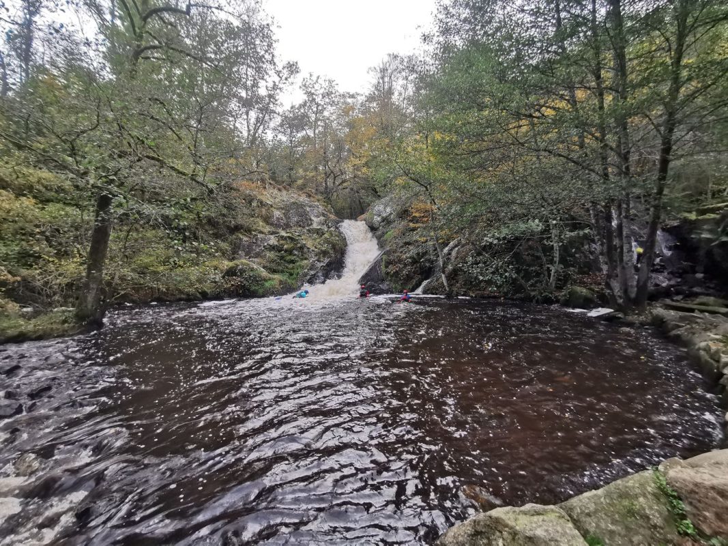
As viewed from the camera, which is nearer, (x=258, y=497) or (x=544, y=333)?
(x=258, y=497)

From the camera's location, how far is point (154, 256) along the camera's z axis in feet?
33.2

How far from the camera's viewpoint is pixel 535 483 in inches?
114

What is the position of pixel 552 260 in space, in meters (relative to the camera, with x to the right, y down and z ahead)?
(7.38, -0.49, 11.77)

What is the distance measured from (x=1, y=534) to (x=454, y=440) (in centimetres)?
404

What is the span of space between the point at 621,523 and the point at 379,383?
3450 mm

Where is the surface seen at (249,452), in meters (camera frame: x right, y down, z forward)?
(-1.29, 2.01, 3.38)

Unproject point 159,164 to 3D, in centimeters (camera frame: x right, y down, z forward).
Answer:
(-460, -245, 679)

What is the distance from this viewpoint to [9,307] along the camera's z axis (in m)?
7.23

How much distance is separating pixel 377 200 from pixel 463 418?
73.9 feet

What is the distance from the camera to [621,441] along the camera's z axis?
348 centimetres

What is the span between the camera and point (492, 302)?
12.1m

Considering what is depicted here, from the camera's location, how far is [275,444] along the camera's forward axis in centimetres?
351

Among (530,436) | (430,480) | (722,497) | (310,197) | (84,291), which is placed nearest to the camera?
(722,497)

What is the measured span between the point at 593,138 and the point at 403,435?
831cm

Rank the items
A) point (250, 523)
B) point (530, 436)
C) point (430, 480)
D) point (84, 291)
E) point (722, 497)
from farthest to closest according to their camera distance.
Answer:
1. point (84, 291)
2. point (530, 436)
3. point (430, 480)
4. point (250, 523)
5. point (722, 497)

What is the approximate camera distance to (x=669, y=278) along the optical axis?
10281 mm

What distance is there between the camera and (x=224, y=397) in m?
4.59

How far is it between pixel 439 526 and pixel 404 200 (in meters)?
15.3

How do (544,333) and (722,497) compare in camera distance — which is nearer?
(722,497)

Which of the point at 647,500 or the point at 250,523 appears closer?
the point at 647,500

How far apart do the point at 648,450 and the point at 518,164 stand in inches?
368

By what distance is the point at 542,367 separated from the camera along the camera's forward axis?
18.4ft
